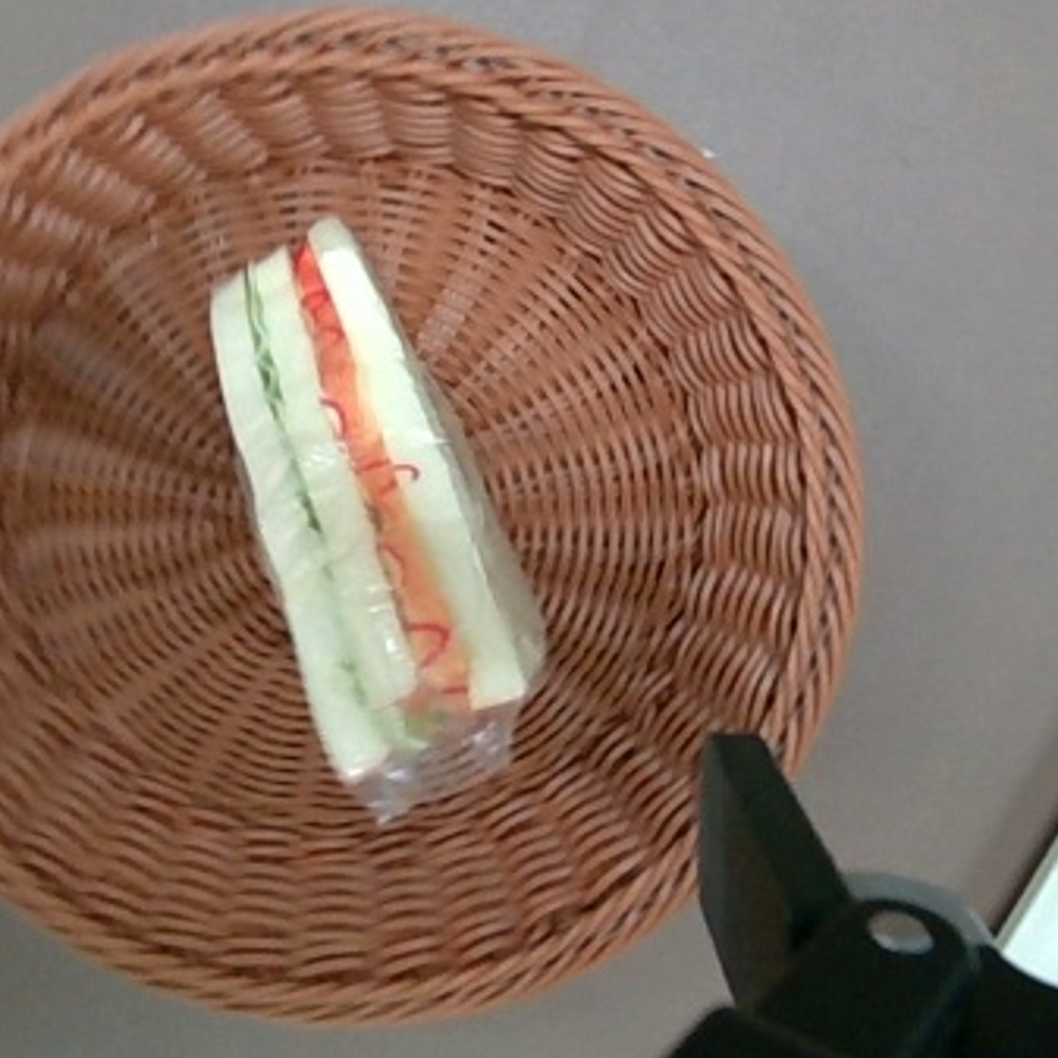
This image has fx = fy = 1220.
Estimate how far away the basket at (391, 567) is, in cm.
34.2
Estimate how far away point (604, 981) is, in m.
0.417
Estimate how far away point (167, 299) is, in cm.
37.3
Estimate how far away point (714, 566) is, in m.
0.372
